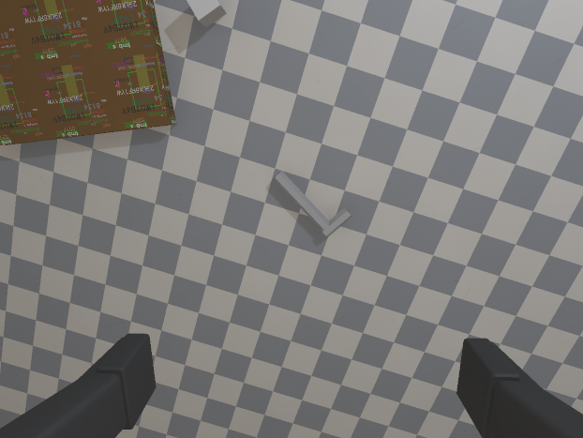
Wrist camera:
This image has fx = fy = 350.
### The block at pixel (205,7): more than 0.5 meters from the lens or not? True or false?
False

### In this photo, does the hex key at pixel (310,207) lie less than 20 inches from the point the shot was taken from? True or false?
True

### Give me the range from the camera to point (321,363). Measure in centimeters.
About 32.8 centimeters

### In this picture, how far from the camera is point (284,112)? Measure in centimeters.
About 27.1 centimeters

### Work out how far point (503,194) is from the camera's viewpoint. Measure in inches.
About 11.0 inches

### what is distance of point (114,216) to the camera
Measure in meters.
About 0.301 meters

